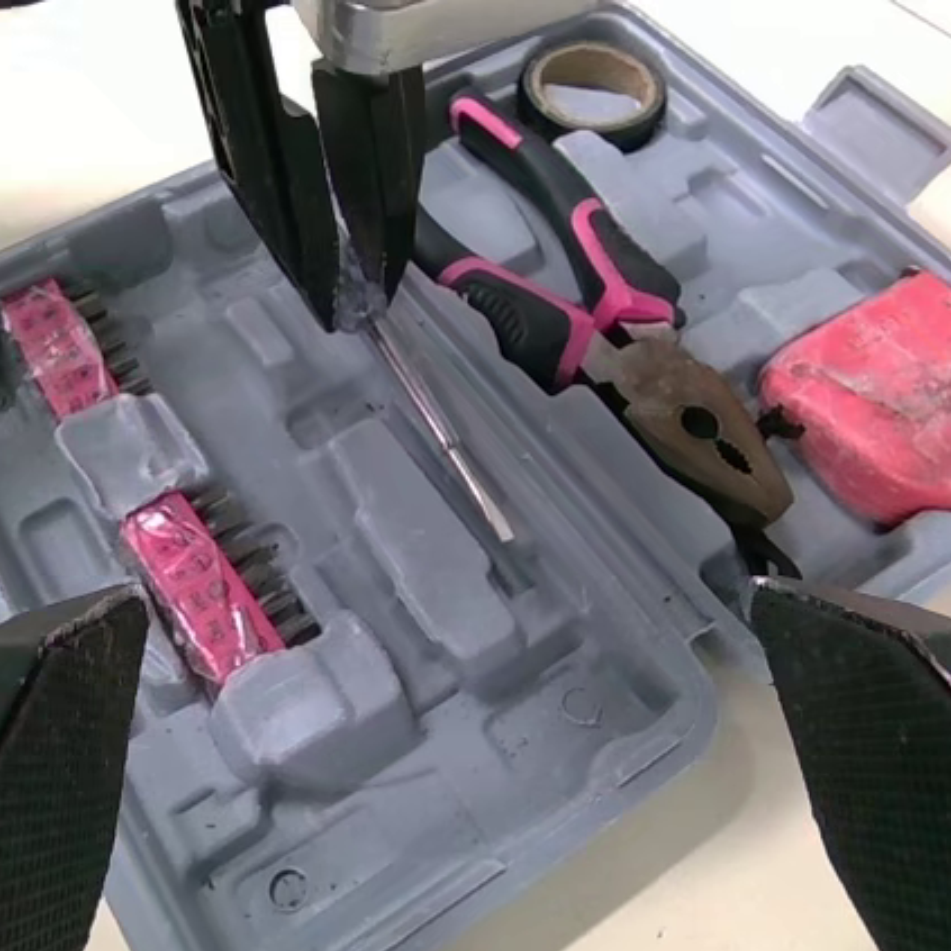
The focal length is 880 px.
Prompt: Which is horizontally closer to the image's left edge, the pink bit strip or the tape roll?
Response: the pink bit strip

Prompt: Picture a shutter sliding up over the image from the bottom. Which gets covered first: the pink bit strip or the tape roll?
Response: the pink bit strip

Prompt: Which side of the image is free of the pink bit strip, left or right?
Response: right

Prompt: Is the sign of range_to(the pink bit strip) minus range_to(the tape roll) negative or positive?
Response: negative

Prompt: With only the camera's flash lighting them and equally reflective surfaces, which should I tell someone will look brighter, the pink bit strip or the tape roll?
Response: the pink bit strip

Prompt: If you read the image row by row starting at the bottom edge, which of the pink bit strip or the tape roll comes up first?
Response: the pink bit strip

